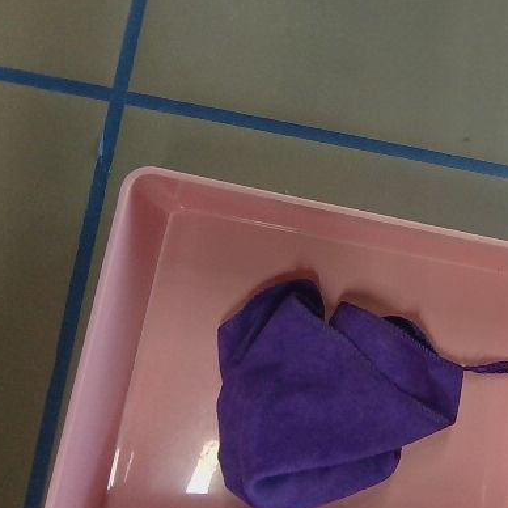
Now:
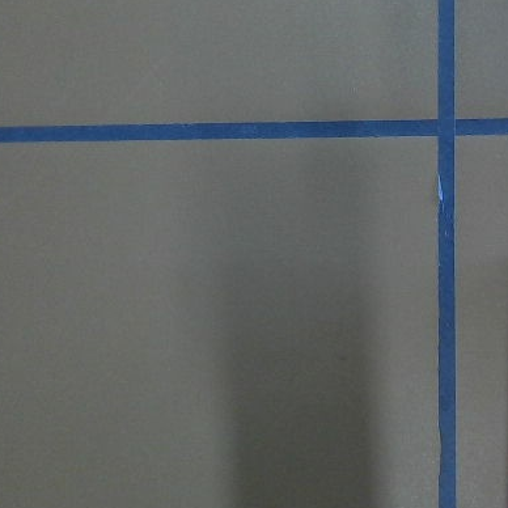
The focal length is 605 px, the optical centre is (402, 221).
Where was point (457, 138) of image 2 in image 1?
[126, 106]
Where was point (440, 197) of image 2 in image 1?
[100, 153]
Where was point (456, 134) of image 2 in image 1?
[125, 103]
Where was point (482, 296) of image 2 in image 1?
hidden
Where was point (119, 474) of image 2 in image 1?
out of view
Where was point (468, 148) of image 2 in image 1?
[133, 117]
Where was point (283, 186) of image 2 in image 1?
out of view
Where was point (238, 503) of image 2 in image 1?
out of view
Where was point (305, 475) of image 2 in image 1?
out of view
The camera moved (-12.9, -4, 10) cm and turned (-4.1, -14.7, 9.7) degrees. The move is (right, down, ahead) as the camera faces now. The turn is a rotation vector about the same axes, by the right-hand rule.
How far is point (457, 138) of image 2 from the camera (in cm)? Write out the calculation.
Same point in image 1: (126, 106)
Lens distortion: small
Corrected for the turn = (126, 106) rotated by (4.1, 14.7, -9.7) degrees = (277, 104)
Shift in x = 277 - 457 = -180 px
Pixels from centre = 277 - 402 = -125 px
Depth = (focal length · move right - pixels from centre · move ahead) / shift = (605 · (-12.9) - (-125) · 10) / (-180) = (-7804.5 - (-1250)) / (-180) = -6554.5 / (-180) = 36.4 cm
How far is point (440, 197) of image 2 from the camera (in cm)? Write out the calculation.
Same point in image 1: (100, 153)
Lens distortion: small
Corrected for the turn = (100, 153) rotated by (4.1, 14.7, -9.7) degrees = (263, 152)
Shift in x = 263 - 440 = -177 px
Pixels from centre = 263 - 402 = -139 px
Depth = (focal length · move right - pixels from centre · move ahead) / shift = (605 · (-12.9) - (-139) · 10) / (-177) = (-7804.5 - (-1390)) / (-177) = -6414.5 / (-177) = 36.2 cm
